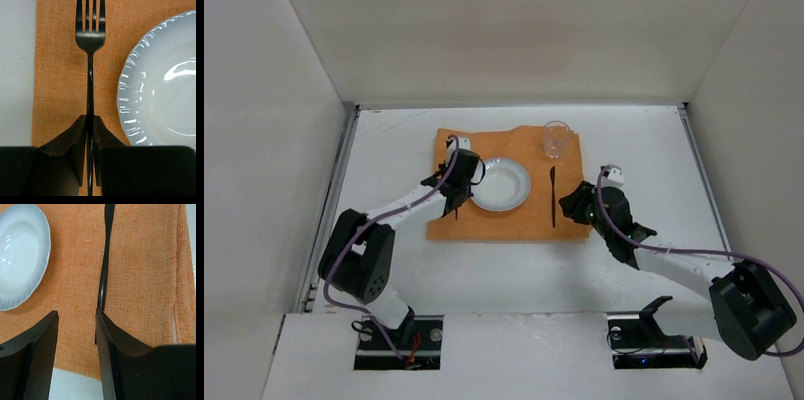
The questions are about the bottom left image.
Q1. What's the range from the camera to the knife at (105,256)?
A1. About 24.0 centimeters.

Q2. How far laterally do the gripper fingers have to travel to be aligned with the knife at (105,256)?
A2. Right 3.5 centimeters.

